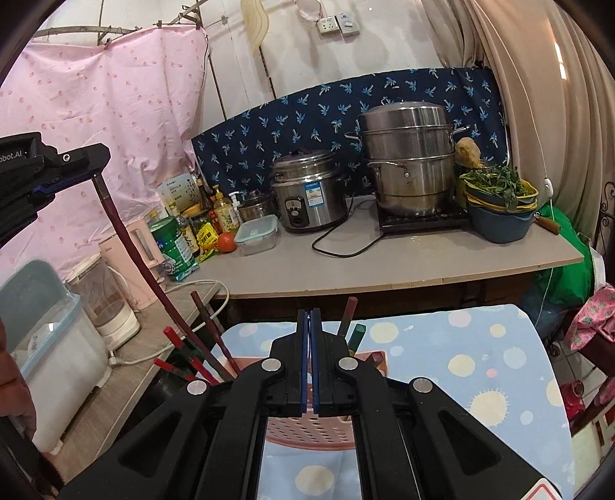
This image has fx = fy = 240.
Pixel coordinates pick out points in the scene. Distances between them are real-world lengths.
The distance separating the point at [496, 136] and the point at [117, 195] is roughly 143.3 centimetres.
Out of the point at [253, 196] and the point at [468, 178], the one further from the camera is the point at [253, 196].
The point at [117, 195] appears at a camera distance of 63.2 centimetres.
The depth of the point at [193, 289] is 61.5 centimetres.
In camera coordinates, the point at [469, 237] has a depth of 55.5 centimetres.
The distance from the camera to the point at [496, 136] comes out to 61.0 centimetres.
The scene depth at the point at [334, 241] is 72.7 centimetres.
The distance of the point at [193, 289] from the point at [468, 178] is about 84.0 centimetres.
